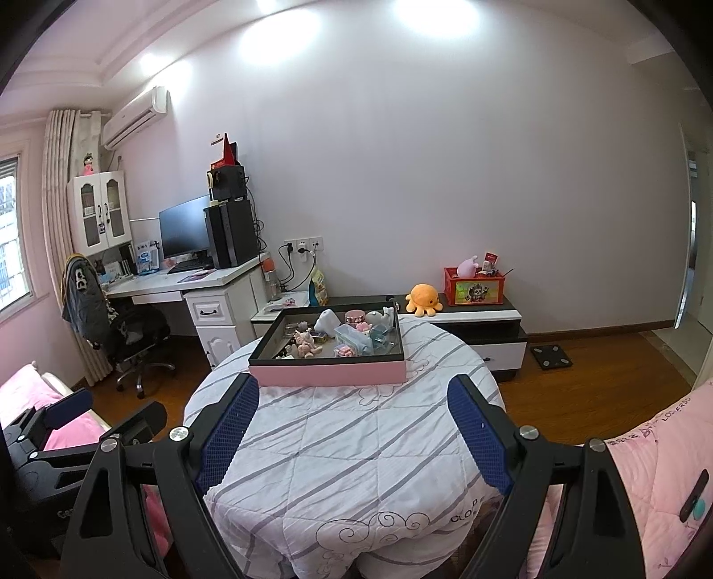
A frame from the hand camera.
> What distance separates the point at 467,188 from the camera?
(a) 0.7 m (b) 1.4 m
b
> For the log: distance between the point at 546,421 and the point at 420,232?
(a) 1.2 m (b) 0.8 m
a
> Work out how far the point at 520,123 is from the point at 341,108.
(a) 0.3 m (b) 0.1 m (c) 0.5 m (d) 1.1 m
d
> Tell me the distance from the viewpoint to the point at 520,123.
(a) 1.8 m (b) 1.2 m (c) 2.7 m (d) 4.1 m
b
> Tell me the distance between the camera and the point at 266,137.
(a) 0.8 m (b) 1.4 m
b
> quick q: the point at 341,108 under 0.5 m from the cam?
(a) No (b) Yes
a
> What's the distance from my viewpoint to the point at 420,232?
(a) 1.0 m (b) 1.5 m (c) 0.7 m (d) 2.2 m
b
